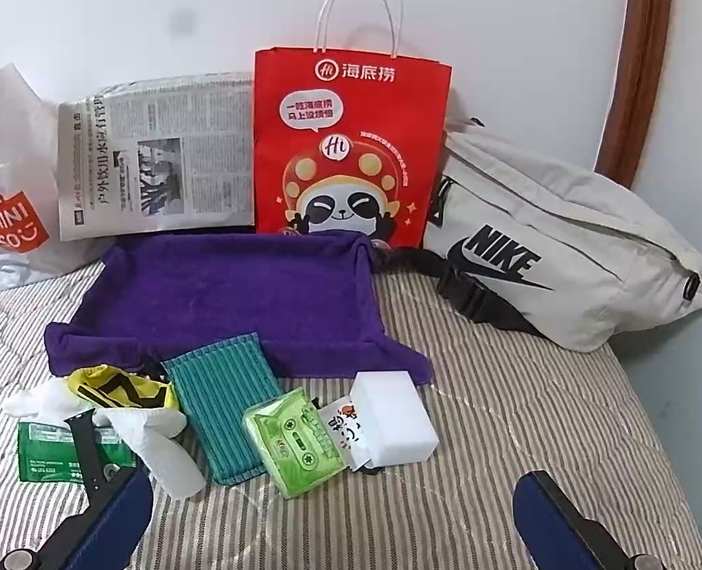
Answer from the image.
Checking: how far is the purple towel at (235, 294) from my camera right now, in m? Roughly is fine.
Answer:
0.49 meters.
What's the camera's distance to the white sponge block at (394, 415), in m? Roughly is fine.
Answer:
0.33 meters.
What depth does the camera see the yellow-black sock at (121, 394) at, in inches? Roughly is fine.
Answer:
13 inches.
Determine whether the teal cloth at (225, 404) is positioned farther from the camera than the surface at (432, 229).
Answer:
No.
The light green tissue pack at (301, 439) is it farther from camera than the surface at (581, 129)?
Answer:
No.
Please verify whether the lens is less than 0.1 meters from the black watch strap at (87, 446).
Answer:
No.
